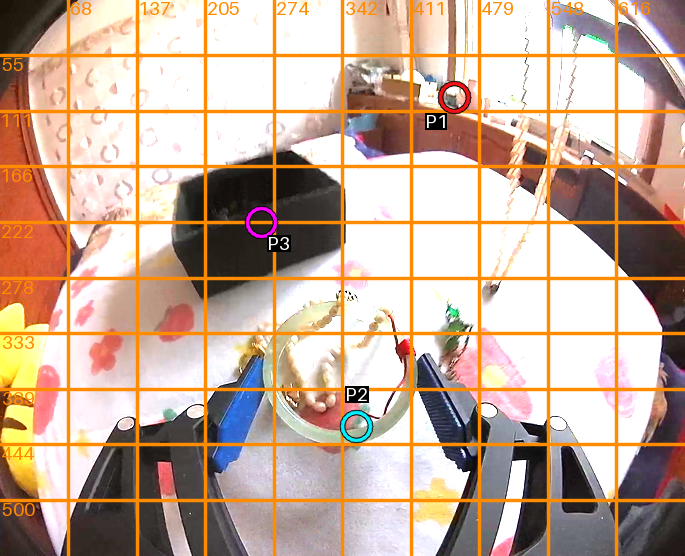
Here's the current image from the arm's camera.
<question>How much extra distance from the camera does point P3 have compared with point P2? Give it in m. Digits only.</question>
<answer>0.043</answer>
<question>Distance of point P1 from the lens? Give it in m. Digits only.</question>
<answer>1.314</answer>
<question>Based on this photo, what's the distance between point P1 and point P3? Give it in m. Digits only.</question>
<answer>1.900</answer>
